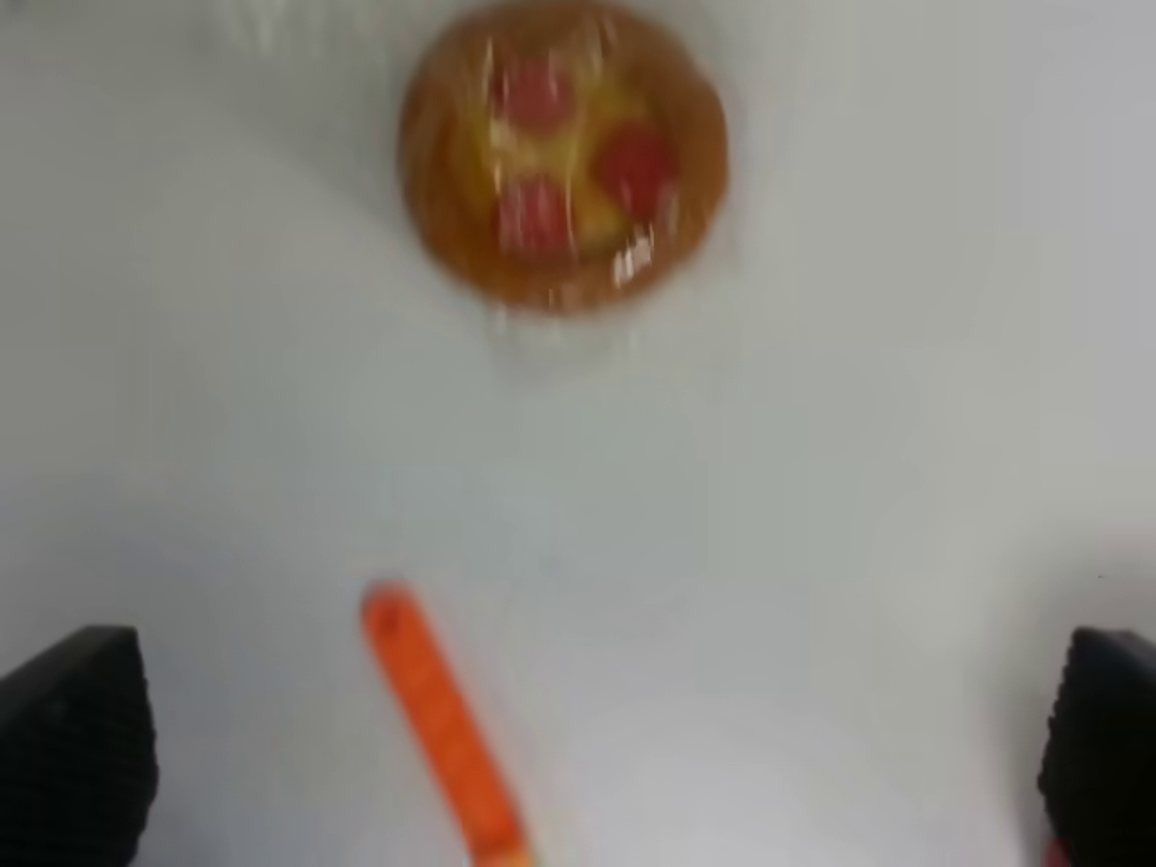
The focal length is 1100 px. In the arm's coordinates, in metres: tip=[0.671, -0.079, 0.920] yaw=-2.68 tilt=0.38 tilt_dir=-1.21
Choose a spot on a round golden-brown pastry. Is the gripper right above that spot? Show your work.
Round golden-brown pastry: pixel (564, 143)
Where the gripper would land: (545, 536)
Offset right in the picture ≈ 0.003 m
Offset up in the picture ≈ 0.091 m
Picture right, in the arm's axes = (cos(yaw), sin(yaw)) = (cos(-2.68), sin(-2.68)) = (-0.895, -0.445)
Picture up, in the arm's axes = (-sin(yaw), cos(yaw)) = (0.445, -0.895)
Move = offset right * picture right + offset up * picture up = 0.003 * (-0.895, -0.445) + 0.091 * (0.445, -0.895) = (0.038, -0.083) m
Target = tip + move = (0.671, -0.079) + (0.038, -0.083) = (0.709, -0.162) m
Length of the move = sqrt(0.038^2 + (-0.083)^2) = 0.091 m
Lined up (within 0.02 m)? 0.091 >= 0.02, so no
